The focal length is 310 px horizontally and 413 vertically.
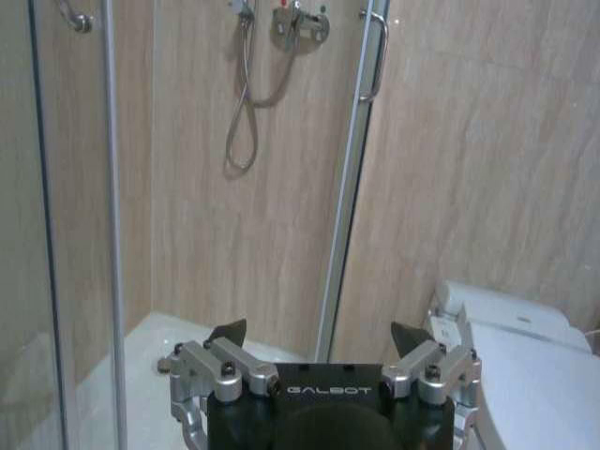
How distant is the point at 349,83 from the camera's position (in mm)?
1178

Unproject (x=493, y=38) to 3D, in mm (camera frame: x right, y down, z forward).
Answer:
(686, -521, 1108)

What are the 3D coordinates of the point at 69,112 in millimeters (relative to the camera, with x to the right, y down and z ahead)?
(-707, -267, 917)

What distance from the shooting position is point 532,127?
1.153m

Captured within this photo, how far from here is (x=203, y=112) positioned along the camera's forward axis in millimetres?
1280

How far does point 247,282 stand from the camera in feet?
4.613

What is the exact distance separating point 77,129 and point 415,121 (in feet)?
3.861

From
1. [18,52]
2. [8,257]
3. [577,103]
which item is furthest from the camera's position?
[577,103]

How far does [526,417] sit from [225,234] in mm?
1158

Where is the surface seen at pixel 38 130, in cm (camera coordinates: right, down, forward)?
(-44.8, -12.5, 51.3)

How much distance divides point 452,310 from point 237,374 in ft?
3.766

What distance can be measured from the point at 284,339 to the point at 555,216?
118.9cm

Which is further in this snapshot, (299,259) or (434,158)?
(299,259)

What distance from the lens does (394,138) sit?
1225 mm

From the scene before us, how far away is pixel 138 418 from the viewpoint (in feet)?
3.690

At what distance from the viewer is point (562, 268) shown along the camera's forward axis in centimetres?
124.7

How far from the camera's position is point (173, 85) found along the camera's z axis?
126.9 centimetres

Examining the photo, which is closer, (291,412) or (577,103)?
(291,412)

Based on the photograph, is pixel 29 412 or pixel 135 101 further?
pixel 135 101

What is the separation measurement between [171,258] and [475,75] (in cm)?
139.8

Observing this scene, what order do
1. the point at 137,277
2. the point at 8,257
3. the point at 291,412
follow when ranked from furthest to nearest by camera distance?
the point at 137,277 > the point at 8,257 > the point at 291,412

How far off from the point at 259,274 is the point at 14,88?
0.982m

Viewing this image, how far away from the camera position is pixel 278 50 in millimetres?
1204
